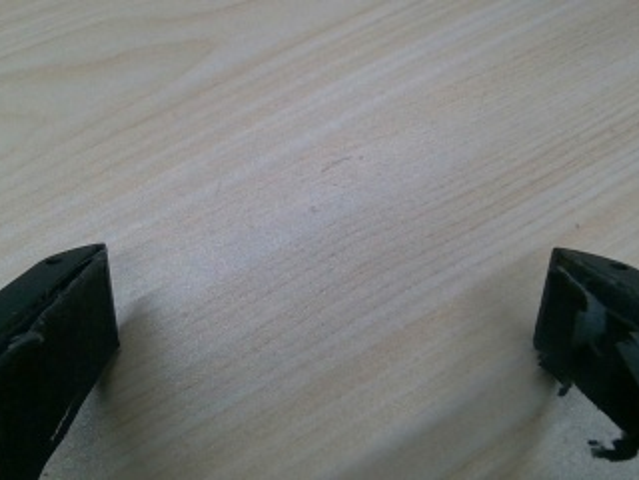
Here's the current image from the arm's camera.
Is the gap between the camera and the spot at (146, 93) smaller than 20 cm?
yes
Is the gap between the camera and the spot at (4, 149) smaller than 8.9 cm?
no
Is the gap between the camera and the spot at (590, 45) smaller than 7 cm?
no
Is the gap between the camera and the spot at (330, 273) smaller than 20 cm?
yes
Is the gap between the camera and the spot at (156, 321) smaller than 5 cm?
no
